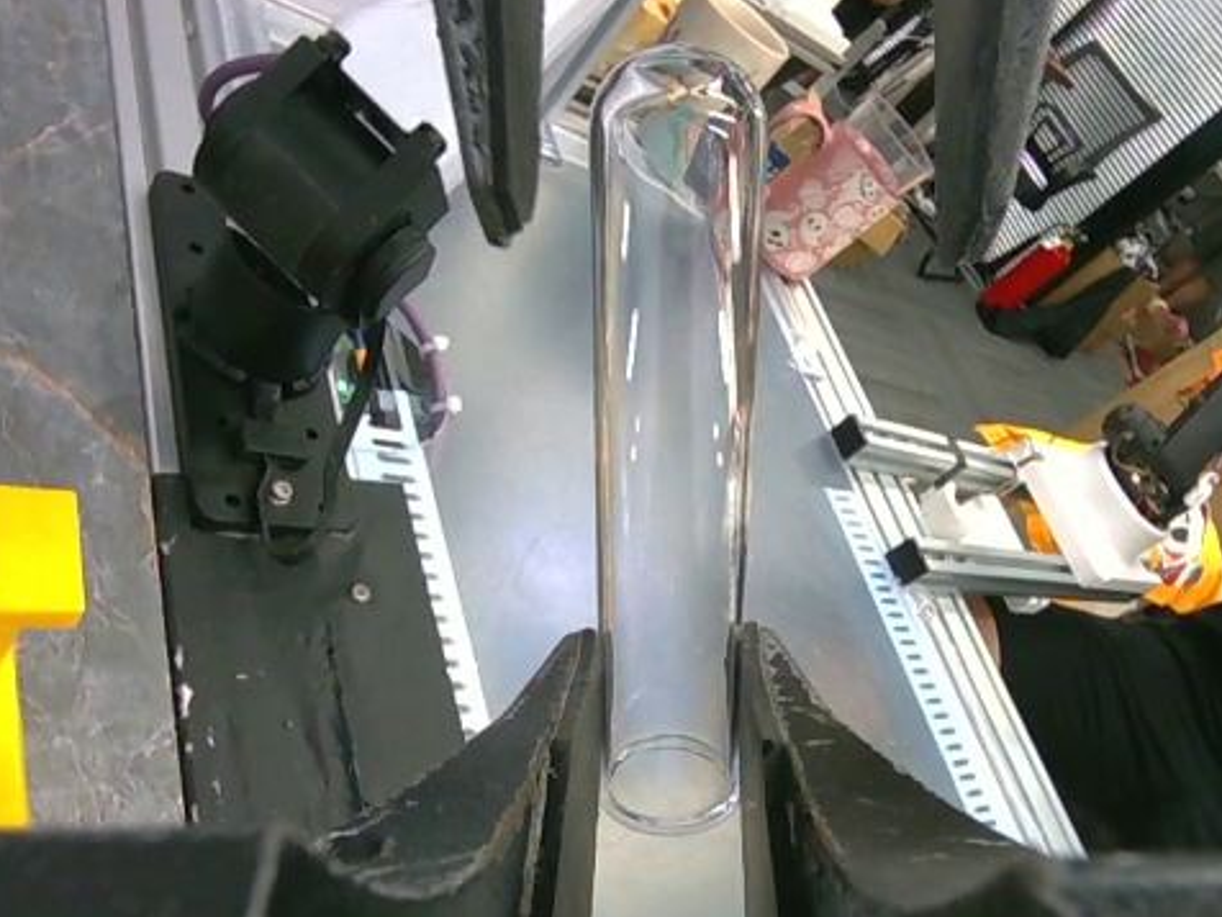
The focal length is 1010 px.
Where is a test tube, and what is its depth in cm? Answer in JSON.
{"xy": [676, 142], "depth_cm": 11.6}
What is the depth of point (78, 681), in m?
0.345
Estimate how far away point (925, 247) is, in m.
3.915
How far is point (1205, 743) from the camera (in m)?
1.011
